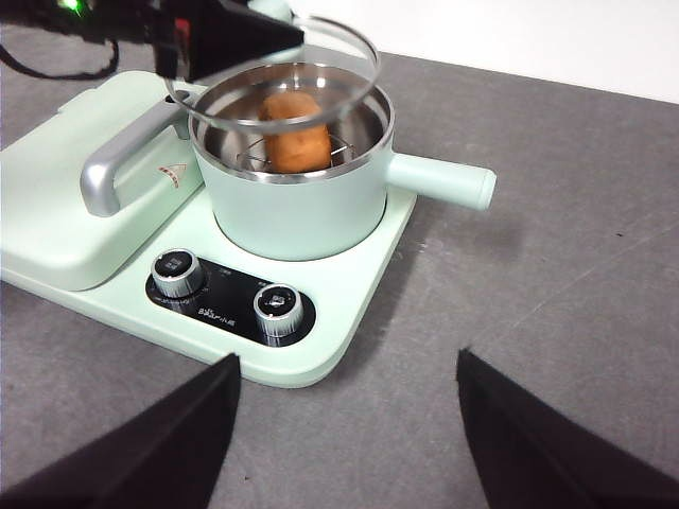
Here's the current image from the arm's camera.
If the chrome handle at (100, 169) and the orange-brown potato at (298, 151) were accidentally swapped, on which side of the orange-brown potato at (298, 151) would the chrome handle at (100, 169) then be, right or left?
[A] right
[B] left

A

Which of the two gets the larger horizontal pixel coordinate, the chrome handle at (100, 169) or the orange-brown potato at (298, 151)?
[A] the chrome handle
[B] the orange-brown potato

B

